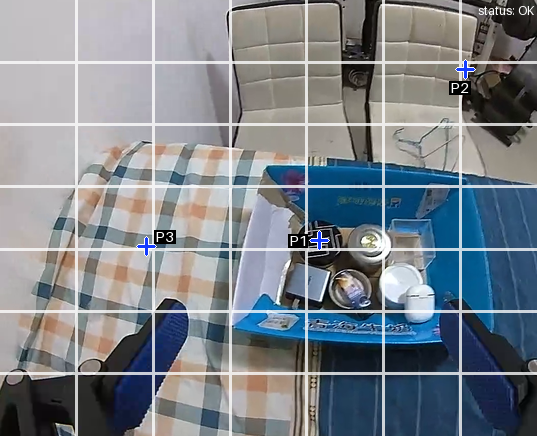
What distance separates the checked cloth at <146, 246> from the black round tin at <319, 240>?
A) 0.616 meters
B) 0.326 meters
B
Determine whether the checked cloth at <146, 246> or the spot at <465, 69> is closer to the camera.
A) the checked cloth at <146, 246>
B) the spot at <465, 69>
A
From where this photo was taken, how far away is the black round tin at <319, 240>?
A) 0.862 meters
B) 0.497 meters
B
